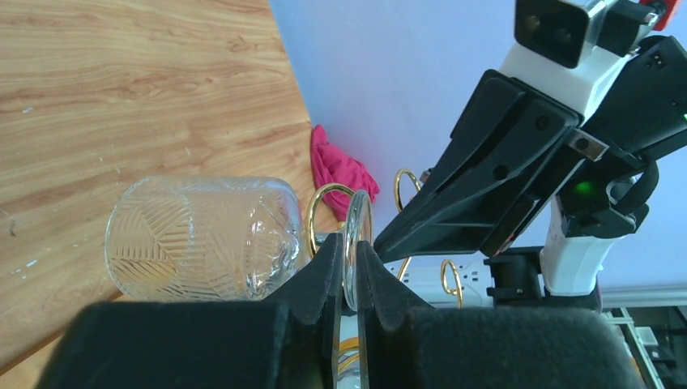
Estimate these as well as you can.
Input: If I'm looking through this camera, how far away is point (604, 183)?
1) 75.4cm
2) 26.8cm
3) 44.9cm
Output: 2
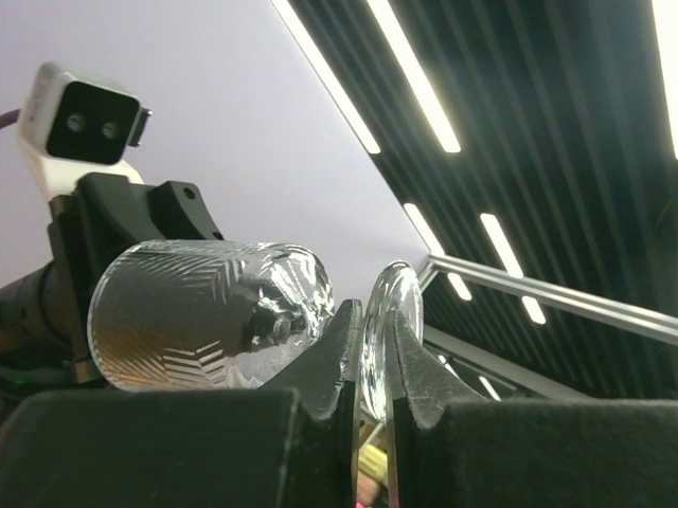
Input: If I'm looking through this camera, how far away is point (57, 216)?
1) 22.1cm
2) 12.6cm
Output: 1
